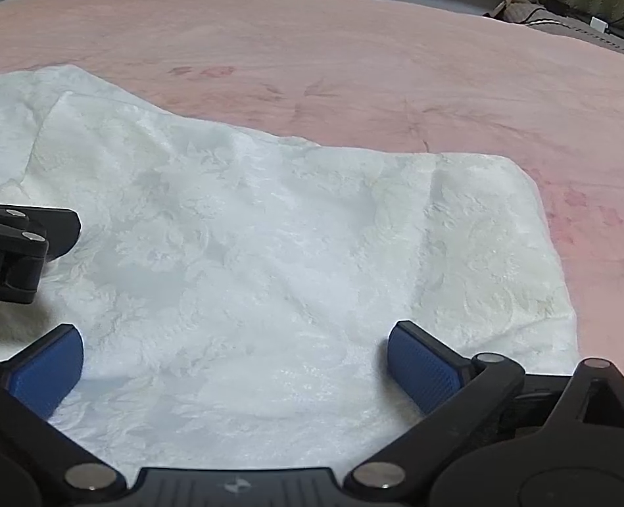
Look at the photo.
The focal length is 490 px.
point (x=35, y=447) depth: 59 mm
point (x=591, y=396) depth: 85 mm
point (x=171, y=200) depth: 176 mm
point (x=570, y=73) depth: 486 mm
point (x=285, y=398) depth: 141 mm
